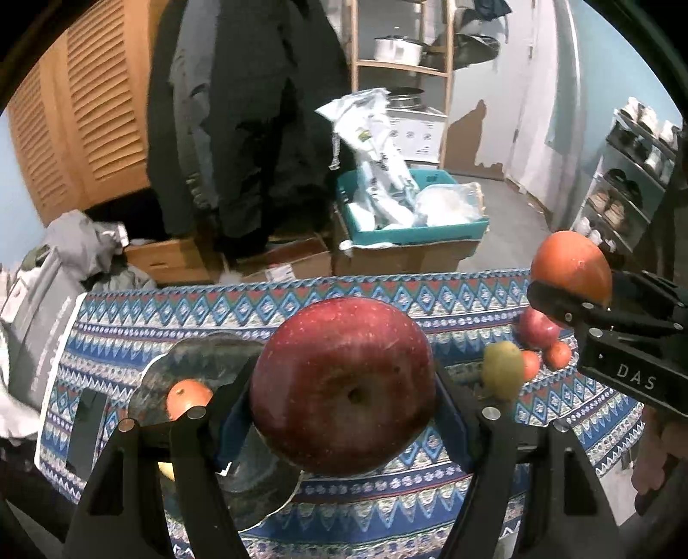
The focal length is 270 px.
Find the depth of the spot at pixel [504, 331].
About 0.362 metres.
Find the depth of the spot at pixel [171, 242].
About 0.713 metres.
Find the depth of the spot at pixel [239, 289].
About 0.389 metres.
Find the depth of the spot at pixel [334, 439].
About 0.074 metres.
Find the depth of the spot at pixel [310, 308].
About 0.089 metres.
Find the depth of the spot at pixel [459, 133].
About 1.370 metres.
